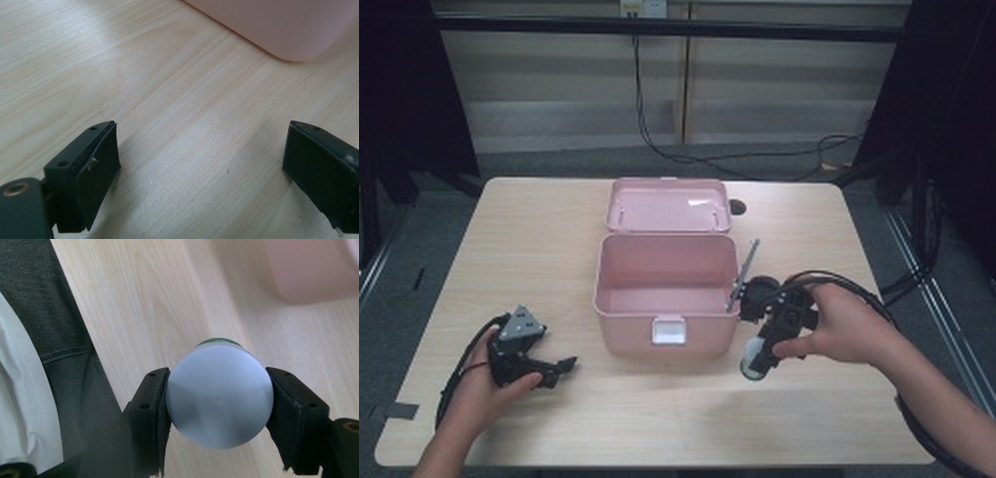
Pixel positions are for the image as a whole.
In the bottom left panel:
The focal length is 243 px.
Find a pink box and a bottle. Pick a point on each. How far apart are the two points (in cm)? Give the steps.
Pink box: pixel (316, 272), depth ≈ 11.1 cm
Bottle: pixel (218, 396), depth ≈ 8.7 cm
Offset in the image plane ≈ 7.3 cm
Depth offset = 11.1 - 8.7 = 2.4 cm
Total distance = sqrt(offset in the image plane^2 + depth offset^2) = sqrt(7.3^2 + 2.4^2) = 7.7 cm
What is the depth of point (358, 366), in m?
0.205
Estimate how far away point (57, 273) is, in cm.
28.8
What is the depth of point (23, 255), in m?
0.276
